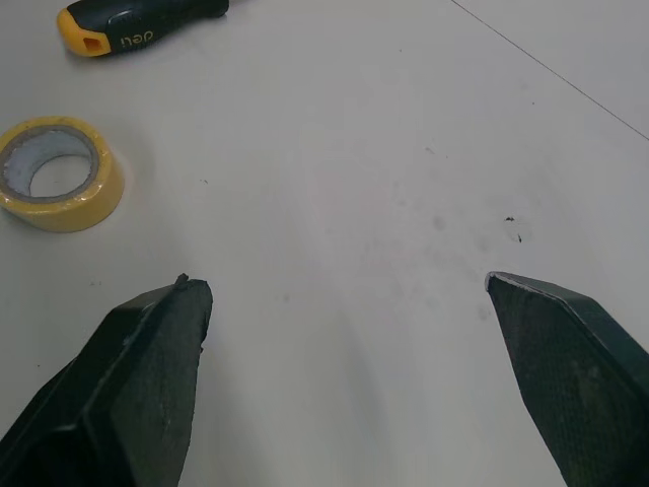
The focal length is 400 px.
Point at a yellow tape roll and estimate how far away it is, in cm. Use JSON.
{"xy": [37, 141], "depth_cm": 16.4}
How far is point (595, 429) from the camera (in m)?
0.062
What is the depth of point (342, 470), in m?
0.146
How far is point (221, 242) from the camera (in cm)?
17.0
